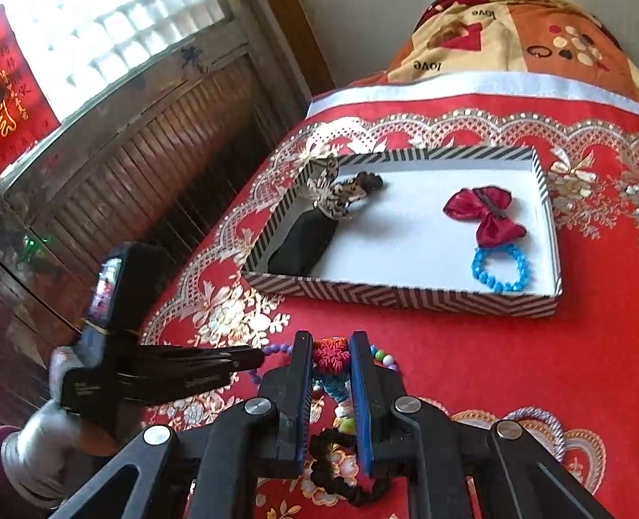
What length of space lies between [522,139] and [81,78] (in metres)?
0.70

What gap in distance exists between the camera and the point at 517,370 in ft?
0.72

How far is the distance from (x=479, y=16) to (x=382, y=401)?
0.77m

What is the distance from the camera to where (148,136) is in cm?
52.2

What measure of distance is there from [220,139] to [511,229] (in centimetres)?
61.0

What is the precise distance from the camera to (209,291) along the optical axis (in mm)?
429

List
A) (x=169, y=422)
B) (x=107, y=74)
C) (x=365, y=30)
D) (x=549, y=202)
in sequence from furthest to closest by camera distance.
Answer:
(x=365, y=30), (x=107, y=74), (x=169, y=422), (x=549, y=202)

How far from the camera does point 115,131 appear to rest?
1.501 ft

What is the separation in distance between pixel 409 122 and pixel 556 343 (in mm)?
391

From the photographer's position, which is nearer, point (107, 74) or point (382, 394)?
point (382, 394)

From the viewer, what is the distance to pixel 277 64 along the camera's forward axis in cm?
76.0

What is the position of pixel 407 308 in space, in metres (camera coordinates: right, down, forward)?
(0.083, 0.046, 0.300)

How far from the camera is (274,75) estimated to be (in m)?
0.76

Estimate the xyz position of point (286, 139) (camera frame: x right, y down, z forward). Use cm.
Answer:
(-6.6, -24.0, 62.8)

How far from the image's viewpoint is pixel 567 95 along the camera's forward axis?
13.64 inches

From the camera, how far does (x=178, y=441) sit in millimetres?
67

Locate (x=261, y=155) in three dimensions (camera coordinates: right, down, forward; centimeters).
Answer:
(-14.5, -25.7, 78.0)

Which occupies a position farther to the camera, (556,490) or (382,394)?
(382,394)

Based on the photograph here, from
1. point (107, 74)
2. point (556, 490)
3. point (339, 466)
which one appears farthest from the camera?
point (107, 74)

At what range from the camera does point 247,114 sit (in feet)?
2.36

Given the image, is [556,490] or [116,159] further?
[116,159]

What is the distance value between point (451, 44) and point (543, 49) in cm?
18.0

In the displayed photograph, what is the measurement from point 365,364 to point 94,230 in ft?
1.78
